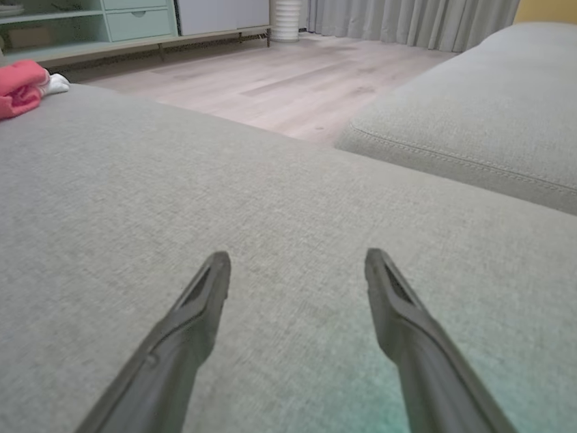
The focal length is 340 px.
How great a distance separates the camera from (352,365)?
0.361ft

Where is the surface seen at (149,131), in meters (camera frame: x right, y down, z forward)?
(-0.120, -0.073, 0.296)

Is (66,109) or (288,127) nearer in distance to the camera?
(66,109)

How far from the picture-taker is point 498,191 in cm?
36.4

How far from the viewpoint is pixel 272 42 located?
121.18 inches

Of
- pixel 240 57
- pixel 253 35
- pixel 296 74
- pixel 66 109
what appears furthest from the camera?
pixel 253 35

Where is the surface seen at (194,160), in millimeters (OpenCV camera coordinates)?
(-67, -39, 243)

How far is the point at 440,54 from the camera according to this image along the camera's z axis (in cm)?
286.4

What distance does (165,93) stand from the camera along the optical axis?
1.745 meters

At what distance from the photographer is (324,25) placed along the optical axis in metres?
3.627

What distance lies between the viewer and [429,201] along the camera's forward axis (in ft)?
0.684

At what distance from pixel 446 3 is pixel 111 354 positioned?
370.7cm

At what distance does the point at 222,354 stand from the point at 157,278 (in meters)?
0.048

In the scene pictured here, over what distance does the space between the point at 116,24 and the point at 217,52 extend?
2.869ft

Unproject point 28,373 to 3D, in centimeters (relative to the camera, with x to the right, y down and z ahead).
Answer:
(-8.6, 5.1, 10.6)

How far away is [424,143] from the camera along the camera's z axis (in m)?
0.408

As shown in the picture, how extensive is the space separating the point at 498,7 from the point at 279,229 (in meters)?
3.555

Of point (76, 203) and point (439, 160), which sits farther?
point (439, 160)

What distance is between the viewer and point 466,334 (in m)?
0.122

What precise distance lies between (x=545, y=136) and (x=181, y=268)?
429mm

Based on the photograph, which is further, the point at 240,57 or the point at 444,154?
the point at 240,57

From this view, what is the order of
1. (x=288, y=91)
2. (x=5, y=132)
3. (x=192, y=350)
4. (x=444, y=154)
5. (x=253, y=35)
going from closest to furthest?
(x=192, y=350) < (x=5, y=132) < (x=444, y=154) < (x=288, y=91) < (x=253, y=35)

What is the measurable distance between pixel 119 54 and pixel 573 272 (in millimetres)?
2705
